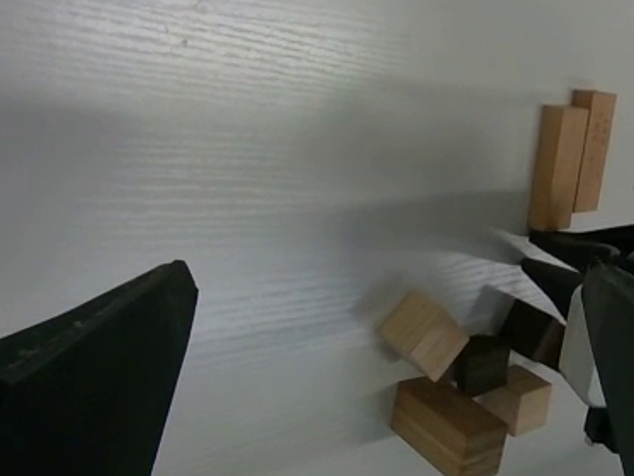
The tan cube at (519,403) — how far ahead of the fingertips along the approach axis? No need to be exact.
Still 8 centimetres.
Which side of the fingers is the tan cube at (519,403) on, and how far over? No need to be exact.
Should be 7 centimetres right.
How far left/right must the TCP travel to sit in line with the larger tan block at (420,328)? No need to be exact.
That's 1 centimetre right.
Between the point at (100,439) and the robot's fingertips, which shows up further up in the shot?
In the shot, the robot's fingertips appear further up.
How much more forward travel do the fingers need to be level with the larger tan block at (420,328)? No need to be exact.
8 centimetres in the pointing direction.
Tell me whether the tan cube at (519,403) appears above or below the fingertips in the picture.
In the picture, the tan cube at (519,403) is below the fingertips.
